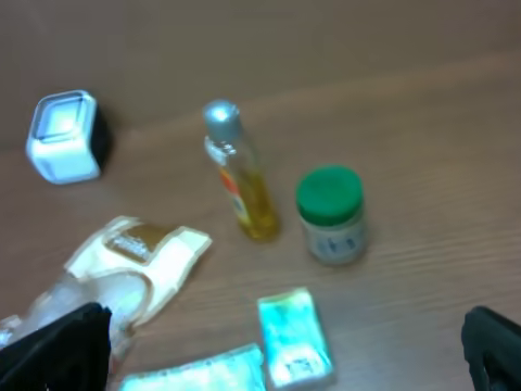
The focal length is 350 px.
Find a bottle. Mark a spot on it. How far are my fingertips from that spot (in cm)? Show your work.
Where the fingertips would meet: pixel (294, 323), depth ≈ 9.5 cm
Bottle: pixel (229, 147), depth ≈ 32.8 cm
Forward = object depth - fingertip depth = 32.8 - 9.5 = 23.3 cm
Right of the fingertips ≈ -6.1 cm
Down from the fingertips ≈ -7.8 cm
Distance = √(forward² + right² + down²) = √(23.3² + (-6.1)² + (-7.8)²) = 25.3 cm
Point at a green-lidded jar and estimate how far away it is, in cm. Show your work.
Location: (328, 190)
Edge pixels: (327, 167), (334, 264)
Size in the image = √((334 - 327)² + (264 - 167)²) = 97 px
True size ≈ 10.1 cm
Depth = focal length × true size / size in the image = 350 × 10.1 / 97 = 36.4 cm
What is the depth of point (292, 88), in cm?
64.5
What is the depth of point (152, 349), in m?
0.347
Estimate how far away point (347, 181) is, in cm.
34.3
